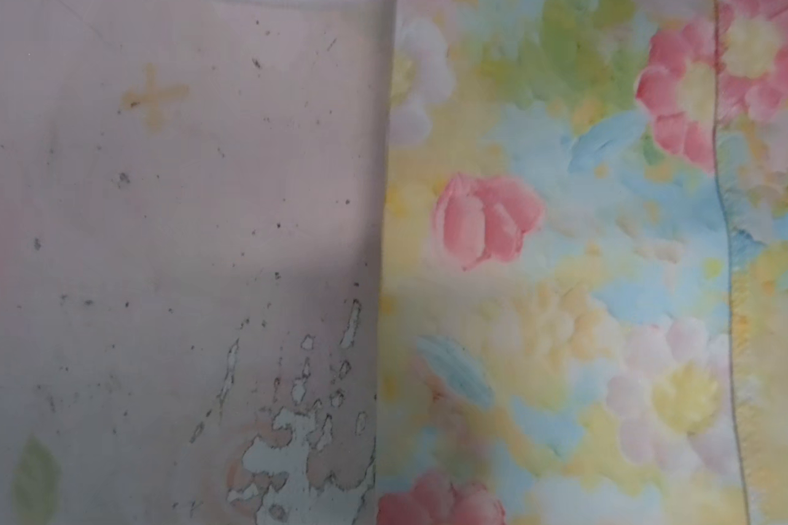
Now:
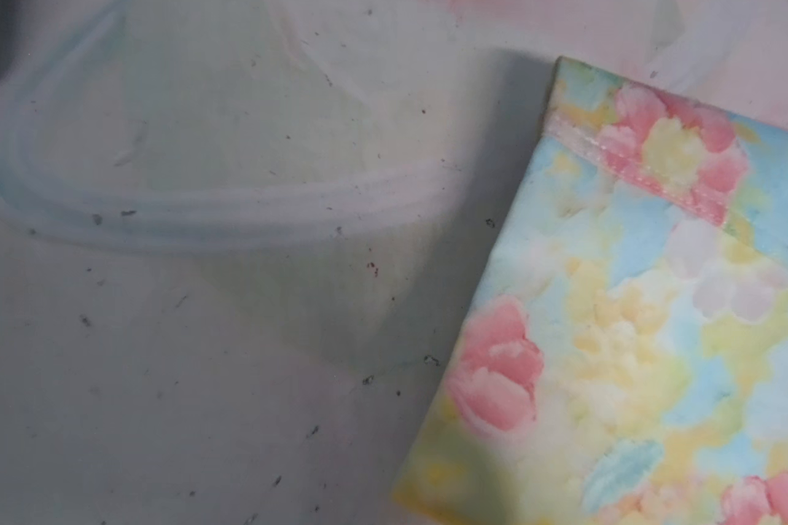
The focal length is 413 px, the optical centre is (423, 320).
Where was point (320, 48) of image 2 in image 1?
out of view
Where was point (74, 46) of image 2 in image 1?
out of view
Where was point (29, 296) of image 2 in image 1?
[214, 46]
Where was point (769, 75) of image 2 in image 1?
out of view
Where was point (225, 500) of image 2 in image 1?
[376, 207]
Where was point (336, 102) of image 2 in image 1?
out of view
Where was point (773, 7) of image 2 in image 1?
out of view
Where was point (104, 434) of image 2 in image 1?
[276, 154]
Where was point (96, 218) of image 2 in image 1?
out of view
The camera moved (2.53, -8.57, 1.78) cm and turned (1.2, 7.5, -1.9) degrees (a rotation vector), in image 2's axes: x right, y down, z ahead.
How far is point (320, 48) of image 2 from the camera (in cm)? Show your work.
Match in image 1: out of view, so can't triangulate
Depth by eye ≈ 13.8 cm
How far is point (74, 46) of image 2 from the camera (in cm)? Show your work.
Match in image 1: out of view, so can't triangulate
Depth by eye ≈ 12.8 cm
